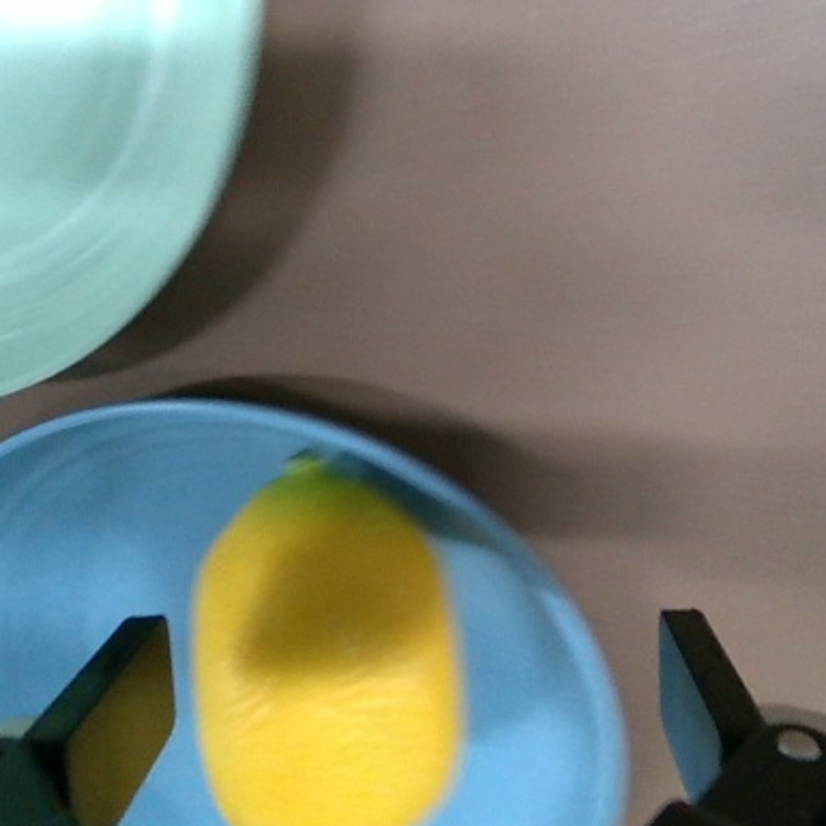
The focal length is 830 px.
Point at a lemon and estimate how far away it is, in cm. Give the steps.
Pixel: (327, 651)
Edges: (194, 645), (455, 645)
Apparent span = 455 - 194 = 261 px
True span ≈ 5.5 cm
Distance from the camera = focal length · true span / apparent span = 830 · 5.5 / 261 = 17.5 cm
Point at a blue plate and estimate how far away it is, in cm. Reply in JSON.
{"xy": [84, 526], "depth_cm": 22.1}
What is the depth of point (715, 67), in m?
0.178
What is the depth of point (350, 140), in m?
0.192
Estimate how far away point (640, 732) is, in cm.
23.3
